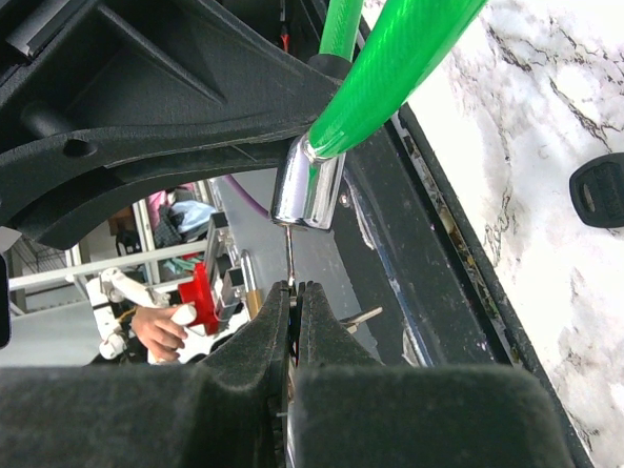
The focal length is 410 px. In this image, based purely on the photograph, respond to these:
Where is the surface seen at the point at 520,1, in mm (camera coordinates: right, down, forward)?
(87, -97, 169)

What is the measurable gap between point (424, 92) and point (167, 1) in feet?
0.483

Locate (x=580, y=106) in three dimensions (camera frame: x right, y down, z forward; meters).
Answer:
(0.103, -0.049, 0.155)

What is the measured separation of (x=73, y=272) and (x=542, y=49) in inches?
81.37

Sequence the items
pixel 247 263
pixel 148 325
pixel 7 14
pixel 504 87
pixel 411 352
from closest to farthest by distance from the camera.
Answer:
pixel 7 14 < pixel 504 87 < pixel 411 352 < pixel 247 263 < pixel 148 325

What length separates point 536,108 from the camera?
0.565 feet

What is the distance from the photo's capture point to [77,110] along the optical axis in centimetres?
13.6

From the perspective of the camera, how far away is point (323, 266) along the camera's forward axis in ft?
1.342

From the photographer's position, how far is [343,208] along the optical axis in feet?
1.125

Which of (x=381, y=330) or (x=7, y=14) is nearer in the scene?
(x=7, y=14)

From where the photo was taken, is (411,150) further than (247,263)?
No

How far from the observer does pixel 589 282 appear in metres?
0.166

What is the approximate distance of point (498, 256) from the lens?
0.208 meters

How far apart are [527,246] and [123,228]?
7.765ft

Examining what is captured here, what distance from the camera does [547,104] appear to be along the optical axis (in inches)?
6.57

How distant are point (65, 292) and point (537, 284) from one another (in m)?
2.590

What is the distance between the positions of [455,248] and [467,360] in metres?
0.068

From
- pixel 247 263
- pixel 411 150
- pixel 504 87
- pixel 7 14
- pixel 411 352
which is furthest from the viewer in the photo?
pixel 247 263

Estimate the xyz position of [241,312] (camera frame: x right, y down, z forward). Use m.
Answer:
(-0.159, 0.178, 0.934)

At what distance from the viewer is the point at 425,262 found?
0.871 feet

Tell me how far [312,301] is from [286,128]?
0.053 m

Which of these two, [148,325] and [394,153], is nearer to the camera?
[394,153]

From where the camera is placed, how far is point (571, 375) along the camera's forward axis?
0.596 ft
